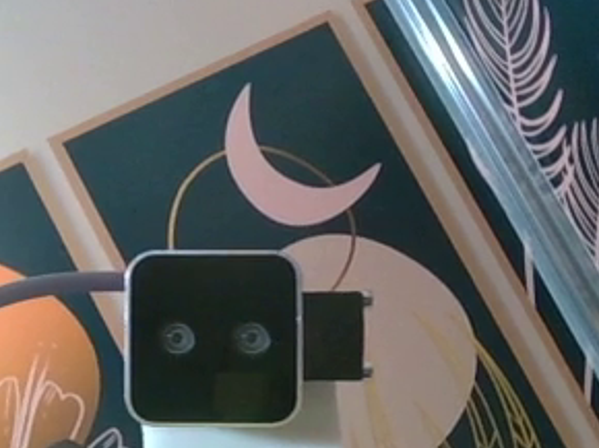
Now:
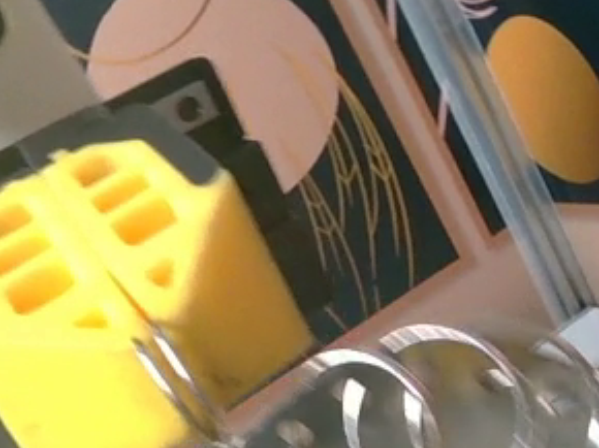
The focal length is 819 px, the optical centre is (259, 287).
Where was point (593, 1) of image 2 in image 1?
out of view
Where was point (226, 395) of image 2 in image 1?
out of view
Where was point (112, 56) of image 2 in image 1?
hidden
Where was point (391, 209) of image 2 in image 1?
out of view
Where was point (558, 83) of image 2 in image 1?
out of view
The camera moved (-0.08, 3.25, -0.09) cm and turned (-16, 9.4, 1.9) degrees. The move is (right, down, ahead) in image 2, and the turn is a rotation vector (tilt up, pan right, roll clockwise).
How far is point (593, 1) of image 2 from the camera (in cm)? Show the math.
Same point in image 1: out of view, so can't triangulate
Estimated depth ≈ 66.4 cm
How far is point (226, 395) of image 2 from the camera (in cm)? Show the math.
Same point in image 1: out of view, so can't triangulate
Estimated depth ≈ 11.2 cm
